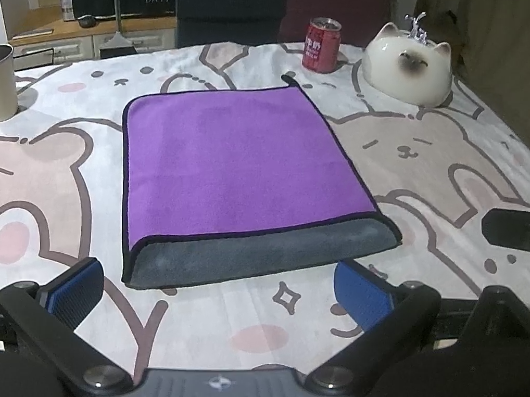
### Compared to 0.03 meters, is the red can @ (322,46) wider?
Yep

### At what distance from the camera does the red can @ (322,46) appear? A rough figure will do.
Roughly 0.65 meters.

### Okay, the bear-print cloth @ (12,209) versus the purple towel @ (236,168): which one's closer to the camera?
Going with the bear-print cloth.

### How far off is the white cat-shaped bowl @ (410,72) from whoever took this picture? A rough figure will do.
The camera is 0.59 meters from the white cat-shaped bowl @ (410,72).

